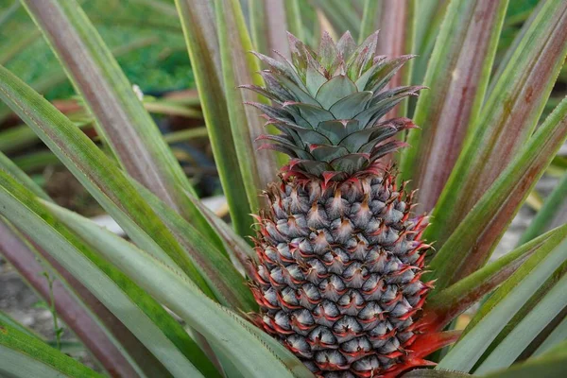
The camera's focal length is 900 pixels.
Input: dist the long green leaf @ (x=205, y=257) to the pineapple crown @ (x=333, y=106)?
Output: The distance is about 14.6cm.
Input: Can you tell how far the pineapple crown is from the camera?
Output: Approximately 53.2cm.
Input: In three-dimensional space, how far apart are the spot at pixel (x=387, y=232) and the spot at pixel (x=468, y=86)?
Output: About 16.1cm apart.
